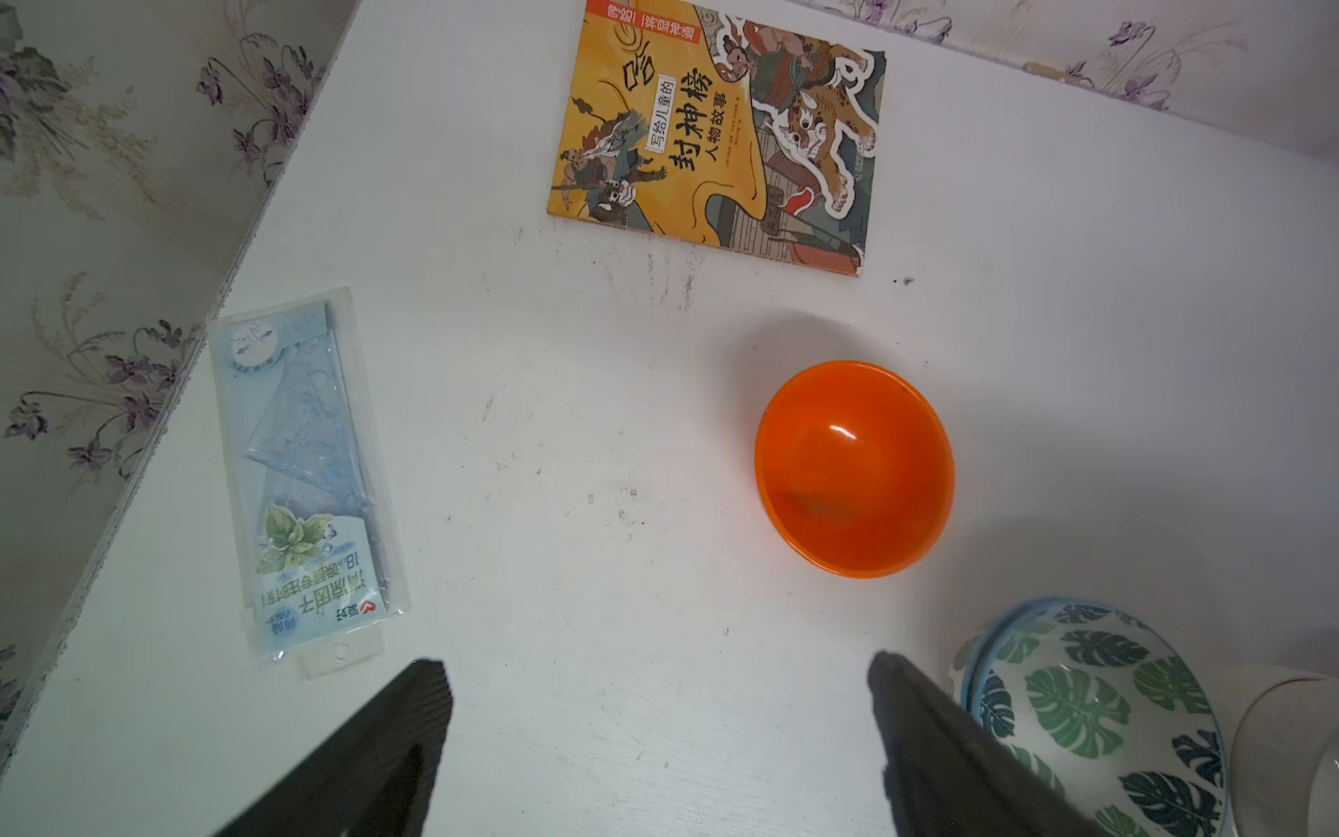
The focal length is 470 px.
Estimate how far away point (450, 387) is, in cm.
30.8
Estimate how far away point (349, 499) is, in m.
0.29
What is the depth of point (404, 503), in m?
0.29
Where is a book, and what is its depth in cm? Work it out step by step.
Location: (722, 114)
Endpoints: (568, 97), (875, 160)
Size in pixels = √((875 - 568)² + (160 - 97)²) = 313 px
True size ≈ 23.0 cm
Depth = focal length · true size / size in pixels = 470 · 23.0 / 313 = 34.5 cm
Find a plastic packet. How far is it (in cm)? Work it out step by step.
Location: (318, 553)
Endpoints: (270, 308), (338, 669)
Size in pixels = √((338 - 270)² + (669 - 308)²) = 367 px
True size ≈ 21.7 cm
Depth = focal length · true size / size in pixels = 470 · 21.7 / 367 = 27.8 cm
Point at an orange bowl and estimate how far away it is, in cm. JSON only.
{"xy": [853, 455], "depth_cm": 30.2}
